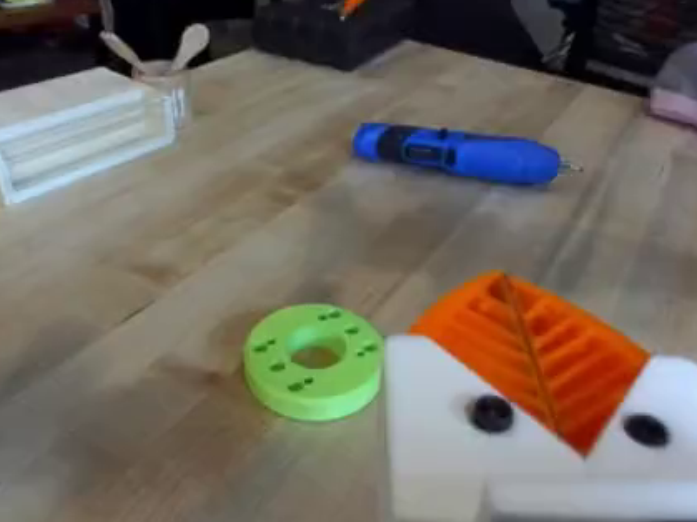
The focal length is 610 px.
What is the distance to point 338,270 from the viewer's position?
0.490m

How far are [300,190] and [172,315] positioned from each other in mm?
205

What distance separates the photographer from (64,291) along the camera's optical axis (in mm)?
446

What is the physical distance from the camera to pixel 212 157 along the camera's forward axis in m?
0.636

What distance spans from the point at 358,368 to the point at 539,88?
2.134 feet

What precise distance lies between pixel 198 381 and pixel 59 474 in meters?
0.093

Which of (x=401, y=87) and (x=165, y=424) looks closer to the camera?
(x=165, y=424)

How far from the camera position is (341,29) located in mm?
844

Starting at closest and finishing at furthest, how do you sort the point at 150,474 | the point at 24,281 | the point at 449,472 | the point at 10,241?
the point at 449,472
the point at 150,474
the point at 24,281
the point at 10,241

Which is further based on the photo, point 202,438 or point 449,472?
point 202,438

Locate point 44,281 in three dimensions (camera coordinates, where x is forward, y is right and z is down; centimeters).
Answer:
(45.5, -22.8, 1.6)

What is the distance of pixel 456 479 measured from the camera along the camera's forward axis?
10.0cm

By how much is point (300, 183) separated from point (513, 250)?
216mm

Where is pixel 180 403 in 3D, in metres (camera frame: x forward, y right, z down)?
(0.369, -0.102, 0.087)

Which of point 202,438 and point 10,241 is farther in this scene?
point 10,241

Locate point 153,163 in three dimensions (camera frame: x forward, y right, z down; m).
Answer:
(0.614, -0.196, -0.098)

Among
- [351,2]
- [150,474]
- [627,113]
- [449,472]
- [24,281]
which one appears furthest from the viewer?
[351,2]

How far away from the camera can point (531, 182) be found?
61.5cm

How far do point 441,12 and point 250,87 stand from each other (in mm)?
651

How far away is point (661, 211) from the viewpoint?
0.605m

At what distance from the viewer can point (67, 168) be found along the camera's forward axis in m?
0.574

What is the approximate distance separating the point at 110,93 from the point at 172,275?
256mm

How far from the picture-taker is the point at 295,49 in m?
0.892
